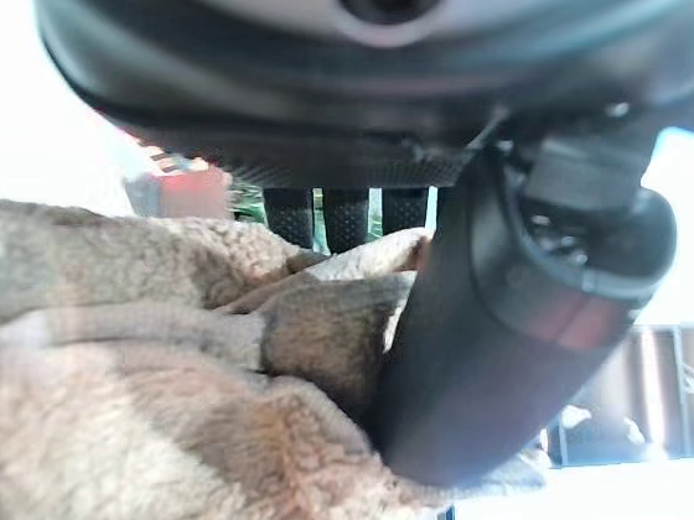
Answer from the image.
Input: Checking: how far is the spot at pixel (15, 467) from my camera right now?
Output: Approx. 6.9 cm
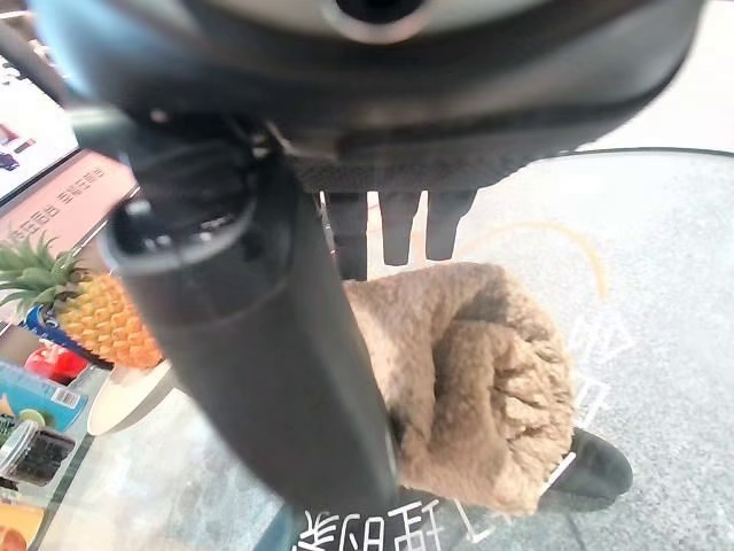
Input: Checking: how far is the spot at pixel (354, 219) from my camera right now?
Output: Approx. 10.3 cm
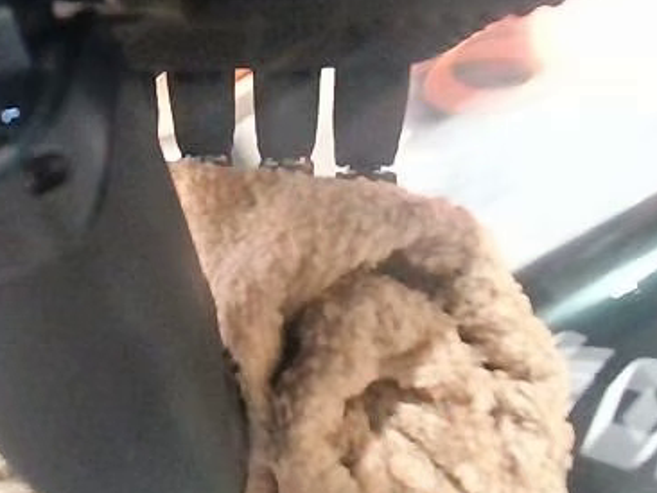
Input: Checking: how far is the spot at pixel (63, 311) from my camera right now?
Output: Approx. 5.7 cm
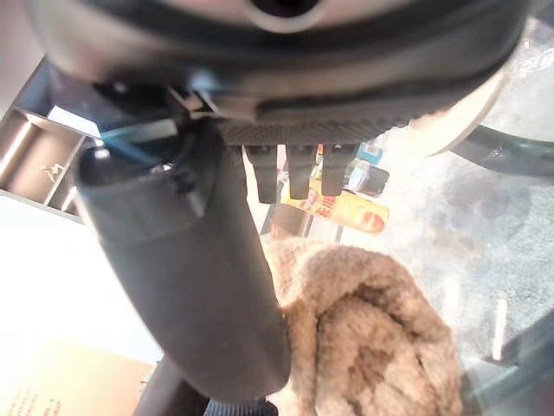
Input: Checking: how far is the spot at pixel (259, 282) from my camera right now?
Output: Approx. 7.5 cm
